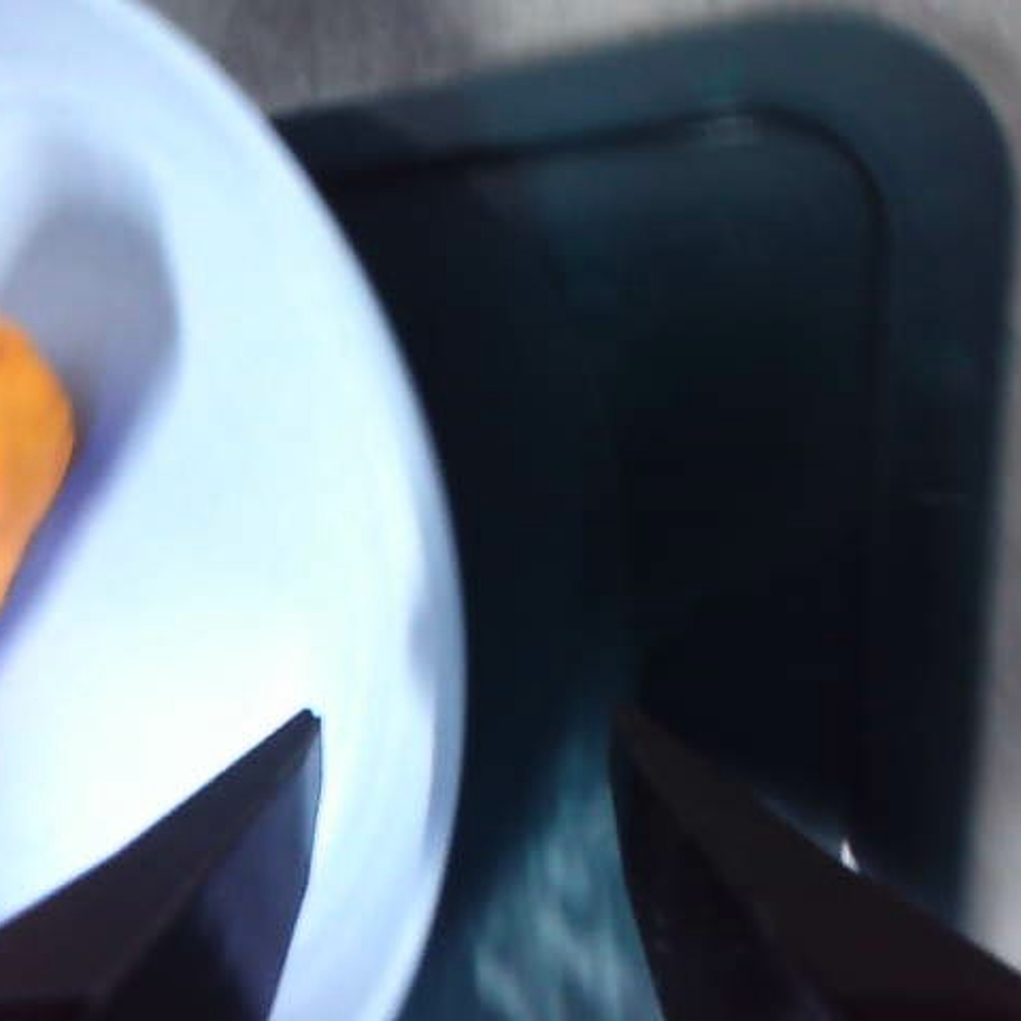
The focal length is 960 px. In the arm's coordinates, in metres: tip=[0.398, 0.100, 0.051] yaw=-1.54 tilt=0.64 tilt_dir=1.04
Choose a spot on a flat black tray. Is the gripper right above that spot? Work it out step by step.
Flat black tray: pixel (745, 426)
Spot straight below the gripper: (538, 707)
Error right in the picture: about 0.029 m
Error up in the picture: about 0.041 m
Picture right, in the arm's axes = (cos(yaw), sin(yaw)) = (cos(-1.54), sin(-1.54)) = (0.031, -1.000)
Picture up, in the arm's axes = (-sin(yaw), cos(yaw)) = (1.000, 0.031)
Move = error right * picture right + error up * picture up = 0.029 * (0.031, -1.000) + 0.041 * (1.000, 0.031) = (0.042, -0.028) m
Target = tip + move = (0.398, 0.100) + (0.042, -0.028) = (0.440, 0.072) m
Distance to move = sqrt(0.042^2 + (-0.028)^2) = 0.050 m
Lined up (within 0.02 m)? 0.050 >= 0.02, so no
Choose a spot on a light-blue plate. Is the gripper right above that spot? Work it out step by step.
Light-blue plate: pixel (266, 490)
Spot straight below the gripper: (538, 707)
Error right in the picture: about -0.044 m
Error up in the picture: about 0.030 m
Picture right, in the arm's axes = (cos(yaw), sin(yaw)) = (cos(-1.54), sin(-1.54)) = (0.031, -1.000)
Picture up, in the arm's axes = (-sin(yaw), cos(yaw)) = (1.000, 0.031)
Move = error right * picture right + error up * picture up = -0.044 * (0.031, -1.000) + 0.030 * (1.000, 0.031) = (0.029, 0.045) m
Target = tip + move = (0.398, 0.100) + (0.029, 0.045) = (0.427, 0.145) m
Distance to move = sqrt(0.029^2 + 0.045^2) = 0.054 m
Lined up (within 0.02 m)? 0.054 >= 0.02, so no
